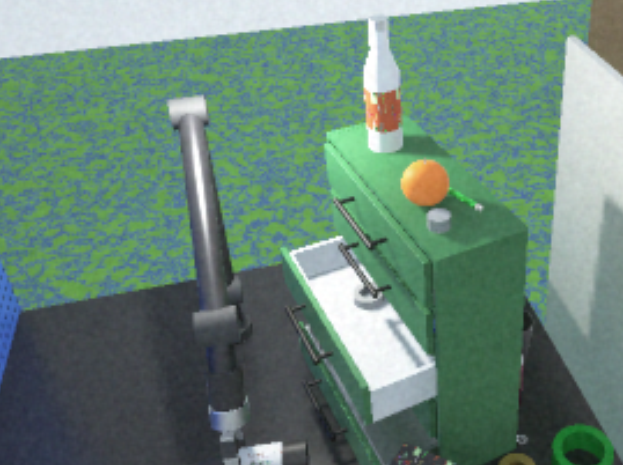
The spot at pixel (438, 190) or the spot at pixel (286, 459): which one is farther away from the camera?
the spot at pixel (286, 459)

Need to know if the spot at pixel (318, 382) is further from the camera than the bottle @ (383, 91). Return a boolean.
true

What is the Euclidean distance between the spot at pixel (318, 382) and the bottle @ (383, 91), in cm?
59cm

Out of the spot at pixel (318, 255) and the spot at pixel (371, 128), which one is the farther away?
the spot at pixel (318, 255)

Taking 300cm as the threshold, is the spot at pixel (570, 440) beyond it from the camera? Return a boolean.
false

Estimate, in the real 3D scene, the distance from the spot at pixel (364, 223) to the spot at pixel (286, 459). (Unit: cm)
41cm

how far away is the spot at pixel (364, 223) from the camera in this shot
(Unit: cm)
128cm

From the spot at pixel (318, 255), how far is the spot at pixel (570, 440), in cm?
58cm

